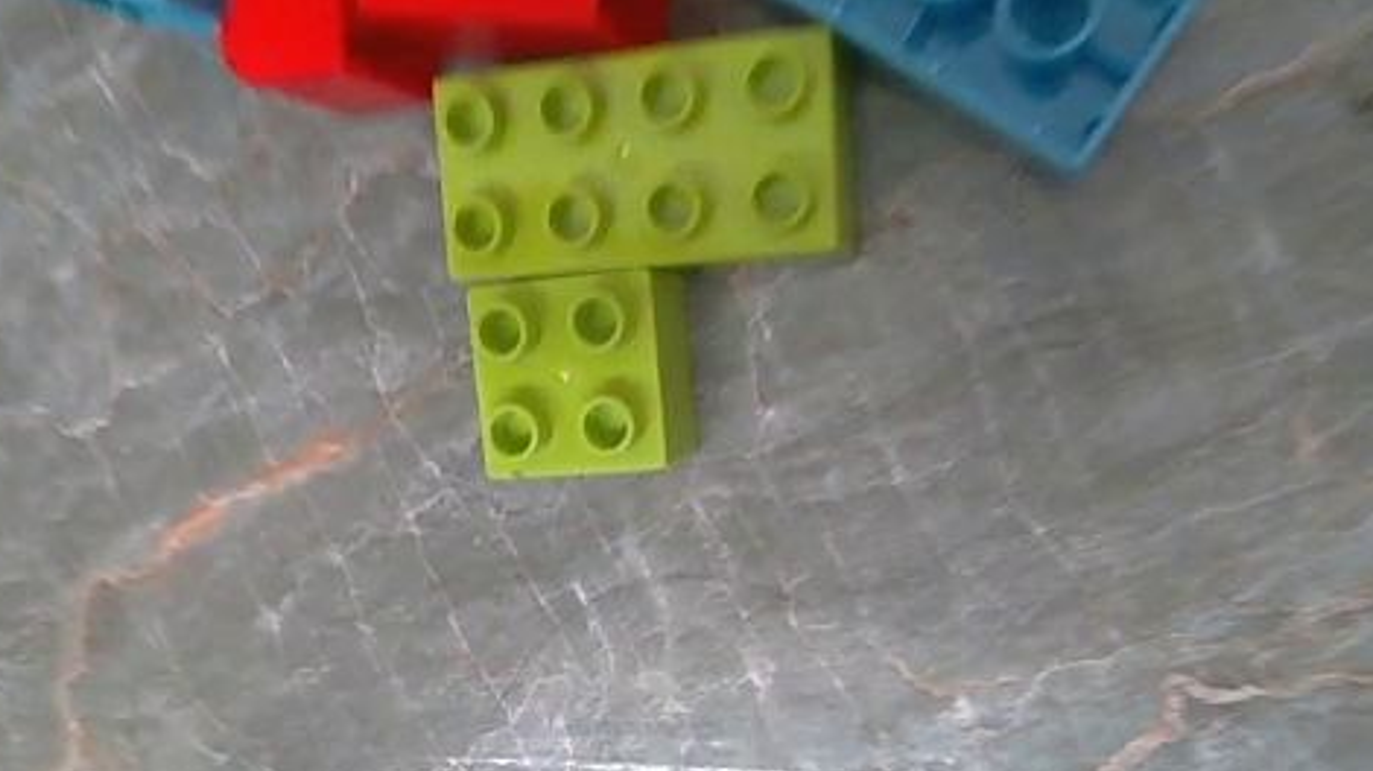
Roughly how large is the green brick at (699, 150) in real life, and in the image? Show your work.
Physical size ~ 6.5 cm
Edge pixels: (443, 175), (847, 137)
Size in pixels = sqrt((847 - 443)**2 + (175 - 137)**2) = 406 px
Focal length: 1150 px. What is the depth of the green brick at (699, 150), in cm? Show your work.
Distance from the camera = focal length * physical size / size in pixels = 1150 * 6.5 / 406 = 18.4 cm
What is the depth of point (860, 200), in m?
0.183
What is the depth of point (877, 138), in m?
0.180
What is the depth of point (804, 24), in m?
0.180
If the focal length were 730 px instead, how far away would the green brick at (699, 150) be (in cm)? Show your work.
Distance from the camera = focal length * physical size / size in pixels = 730 * 6.5 / 406 = 11.7 cm
